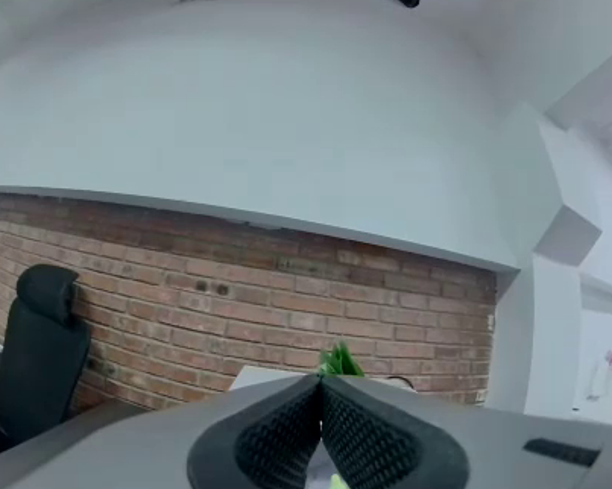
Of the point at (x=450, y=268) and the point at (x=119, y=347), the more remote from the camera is the point at (x=450, y=268).
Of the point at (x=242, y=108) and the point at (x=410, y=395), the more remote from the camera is the point at (x=242, y=108).
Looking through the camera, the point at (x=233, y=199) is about 24.7 inches away.
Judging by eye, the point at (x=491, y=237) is 26.9 inches from the camera.
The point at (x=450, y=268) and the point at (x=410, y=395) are 34.3 inches apart.
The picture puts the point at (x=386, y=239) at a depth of 25.8 inches.
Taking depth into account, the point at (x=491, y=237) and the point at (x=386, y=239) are 16.8 inches apart.
